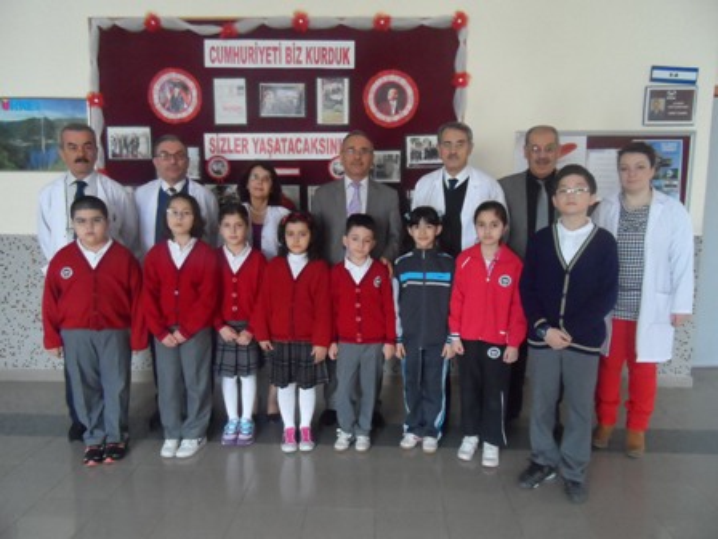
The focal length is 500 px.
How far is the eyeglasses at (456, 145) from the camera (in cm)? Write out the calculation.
Opposite edges: (438, 146), (470, 144)
Physical size ≈ 16.7 cm
Size in the image = √((470 − 438)² + (146 − 144)²) = 32 px
Depth = focal length × physical size / size in the image = 500 × 16.7 / 32 = 260.9 cm
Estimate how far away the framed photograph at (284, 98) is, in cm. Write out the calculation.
Opposite edges: (258, 100), (305, 100)
Physical size ≈ 31.2 cm
Size in the image = 305 − 258 = 47 px
Depth = focal length × physical size / size in the image = 500 × 31.2 / 47 = 331.9 cm
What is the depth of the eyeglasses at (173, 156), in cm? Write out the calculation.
Opposite edges: (155, 156), (188, 156)
Physical size ≈ 17.7 cm
Size in the image = 188 − 155 = 33 px
Depth = focal length × physical size / size in the image = 500 × 17.7 / 33 = 268.2 cm
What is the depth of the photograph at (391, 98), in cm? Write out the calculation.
Opposite edges: (391, 69), (391, 128)
Physical size ≈ 39.1 cm
Size in the image = 128 − 69 = 59 px
Depth = focal length × physical size / size in the image = 500 × 39.1 / 59 = 331.4 cm
